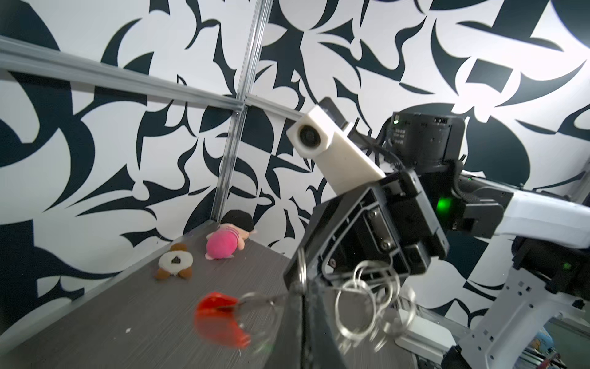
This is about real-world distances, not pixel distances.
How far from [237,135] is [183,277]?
455 mm

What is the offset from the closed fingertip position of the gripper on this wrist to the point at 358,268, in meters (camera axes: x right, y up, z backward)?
(0.038, -0.006, -0.042)

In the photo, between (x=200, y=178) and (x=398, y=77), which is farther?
(x=200, y=178)

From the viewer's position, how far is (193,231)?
2.365 feet

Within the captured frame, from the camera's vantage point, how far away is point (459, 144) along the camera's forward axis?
0.215 m

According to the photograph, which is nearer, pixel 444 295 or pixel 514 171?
pixel 514 171

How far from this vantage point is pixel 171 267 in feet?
1.686

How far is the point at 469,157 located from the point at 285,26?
0.686m

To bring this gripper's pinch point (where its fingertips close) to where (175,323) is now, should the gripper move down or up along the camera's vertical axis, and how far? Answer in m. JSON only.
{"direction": "down", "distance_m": 0.234}

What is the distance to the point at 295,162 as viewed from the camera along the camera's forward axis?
2.431 feet

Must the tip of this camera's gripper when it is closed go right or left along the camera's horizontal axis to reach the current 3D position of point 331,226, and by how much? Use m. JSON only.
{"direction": "right", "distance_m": 0.020}

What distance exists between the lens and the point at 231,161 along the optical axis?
0.784m

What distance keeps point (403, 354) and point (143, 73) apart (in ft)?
2.809

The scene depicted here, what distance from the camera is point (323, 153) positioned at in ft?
0.591

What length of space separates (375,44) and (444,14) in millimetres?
187

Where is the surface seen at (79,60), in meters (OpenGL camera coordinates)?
(-0.321, 0.156, -0.295)

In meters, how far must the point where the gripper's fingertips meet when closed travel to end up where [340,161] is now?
0.110

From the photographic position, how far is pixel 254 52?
0.691 metres

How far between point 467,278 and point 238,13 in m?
1.048

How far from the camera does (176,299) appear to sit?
0.471 metres

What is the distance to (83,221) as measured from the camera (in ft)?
1.303

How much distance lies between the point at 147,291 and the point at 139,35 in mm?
496

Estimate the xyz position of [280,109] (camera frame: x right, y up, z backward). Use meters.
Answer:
(-0.075, 0.212, -0.697)

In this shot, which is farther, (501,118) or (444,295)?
(444,295)

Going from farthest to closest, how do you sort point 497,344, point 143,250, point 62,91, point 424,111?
point 424,111 → point 143,250 → point 497,344 → point 62,91

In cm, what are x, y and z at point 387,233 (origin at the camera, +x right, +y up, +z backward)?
(6.1, -3.8, -14.8)

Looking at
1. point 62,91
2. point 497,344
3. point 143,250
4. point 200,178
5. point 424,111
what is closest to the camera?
point 62,91
